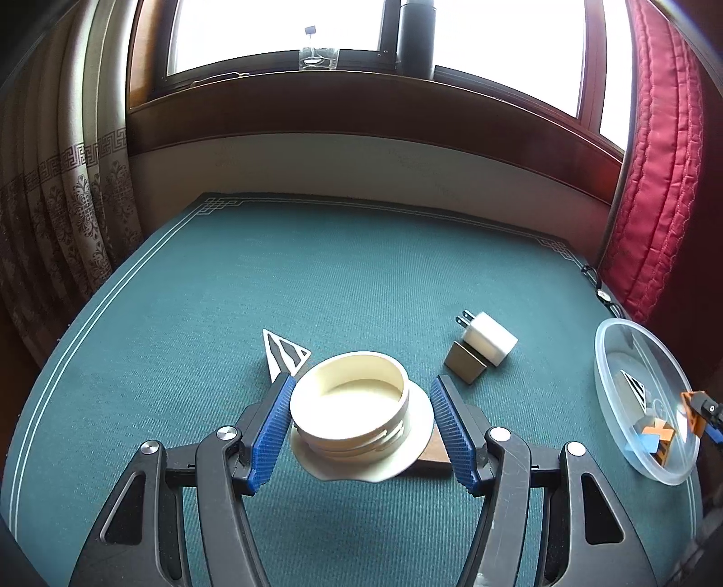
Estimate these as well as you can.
Q1. I need the actual distance from the teal-covered desk at 316,270 to the dark wooden sill at 361,94, not the on-screen one. (in millimetres) Tell me briefly.
A1. Around 300 mm.

Q2. I need the actual distance from the pale wall at 361,166 to the spot at 251,367, not the on-screen one. (in millimetres) Tell me briefly.
A2. Around 376 mm.

Q3. I need the actual distance from the spot at 591,295 to the spot at 510,137, not the on-screen one. (in millimetres) Tell me briefly.
A3. Around 297 mm.

Q4. I need the actual distance from the spot at 147,302 to the spot at 399,102, not the on-screen one. (in millimetres) Tell me briefly.
A4. Around 444 mm.

Q5. I need the actual distance from the spot at 205,482 to the spot at 392,128, not the on-screen one. (in millimetres) Tell me briefly.
A5. Around 475 mm.

Q6. Please tell me the depth of the spot at 399,102 as seen from the camera. (in millimetres) Tell me briefly.
A6. Approximately 350 mm.

